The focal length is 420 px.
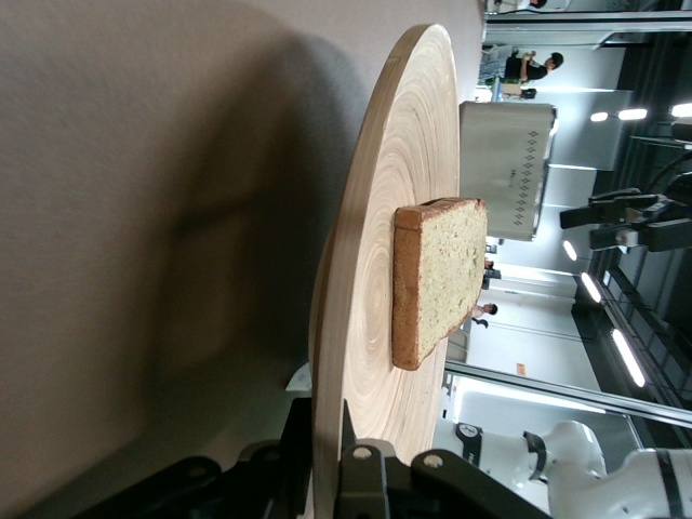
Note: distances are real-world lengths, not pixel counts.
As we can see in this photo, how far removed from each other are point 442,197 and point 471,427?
2.317 feet

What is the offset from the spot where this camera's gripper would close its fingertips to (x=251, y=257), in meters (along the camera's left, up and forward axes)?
(0.029, 0.065, 0.004)

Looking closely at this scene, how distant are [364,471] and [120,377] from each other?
0.228 feet

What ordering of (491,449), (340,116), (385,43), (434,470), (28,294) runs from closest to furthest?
(28,294)
(434,470)
(340,116)
(385,43)
(491,449)

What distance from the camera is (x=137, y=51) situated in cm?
10.3

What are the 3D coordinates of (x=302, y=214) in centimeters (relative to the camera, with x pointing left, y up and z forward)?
(2.3, 2.5, 20.8)

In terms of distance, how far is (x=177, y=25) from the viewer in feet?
0.38

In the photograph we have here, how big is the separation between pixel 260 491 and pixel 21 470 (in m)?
0.05

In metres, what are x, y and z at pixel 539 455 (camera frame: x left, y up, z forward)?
(-0.381, -0.385, 0.835)

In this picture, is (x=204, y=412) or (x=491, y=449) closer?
(x=204, y=412)

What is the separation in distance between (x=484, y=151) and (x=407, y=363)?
59.4 centimetres

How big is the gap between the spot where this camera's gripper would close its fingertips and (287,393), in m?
0.06

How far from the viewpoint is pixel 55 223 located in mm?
89

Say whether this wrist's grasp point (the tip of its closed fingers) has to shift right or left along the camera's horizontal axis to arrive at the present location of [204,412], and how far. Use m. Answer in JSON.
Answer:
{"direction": "left", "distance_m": 0.042}

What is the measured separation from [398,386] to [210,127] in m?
0.20

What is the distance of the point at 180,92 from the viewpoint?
119 mm

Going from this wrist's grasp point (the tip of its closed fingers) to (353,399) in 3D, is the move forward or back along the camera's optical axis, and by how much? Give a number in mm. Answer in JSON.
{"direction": "forward", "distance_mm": 36}

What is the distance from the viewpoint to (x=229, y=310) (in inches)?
6.21

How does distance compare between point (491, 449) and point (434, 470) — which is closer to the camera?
point (434, 470)

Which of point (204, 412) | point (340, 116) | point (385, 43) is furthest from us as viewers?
point (385, 43)

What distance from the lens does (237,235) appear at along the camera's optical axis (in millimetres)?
155

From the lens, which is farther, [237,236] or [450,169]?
[450,169]

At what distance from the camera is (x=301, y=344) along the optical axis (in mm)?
229

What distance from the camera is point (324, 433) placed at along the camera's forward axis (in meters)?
0.12

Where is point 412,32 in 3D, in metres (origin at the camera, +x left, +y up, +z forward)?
(-0.028, 0.104, 0.186)

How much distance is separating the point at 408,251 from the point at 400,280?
0.060 ft

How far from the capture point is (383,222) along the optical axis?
8.63 inches
